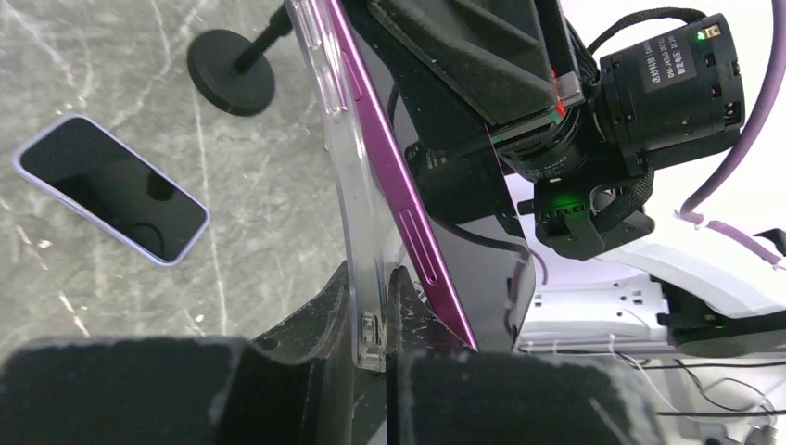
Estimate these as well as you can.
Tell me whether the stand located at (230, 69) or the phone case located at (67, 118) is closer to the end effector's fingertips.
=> The phone case.
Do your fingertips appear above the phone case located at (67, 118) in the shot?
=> No.
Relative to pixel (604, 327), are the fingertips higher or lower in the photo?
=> Higher.
